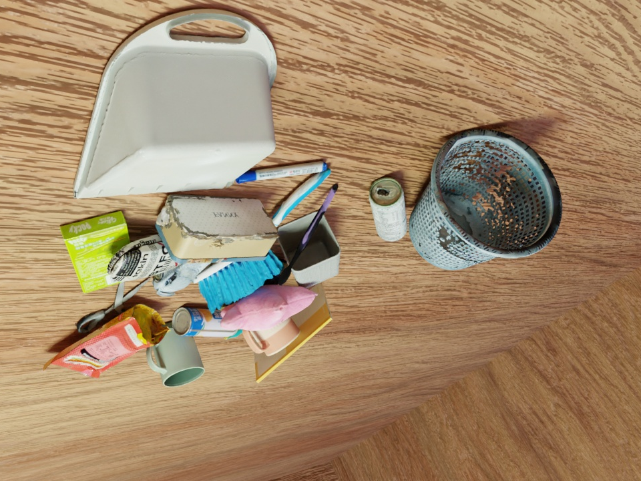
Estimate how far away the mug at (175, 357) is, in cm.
118.0
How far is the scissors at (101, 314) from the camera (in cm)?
104.9
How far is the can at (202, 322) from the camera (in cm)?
119.3
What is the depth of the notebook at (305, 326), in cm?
126.4
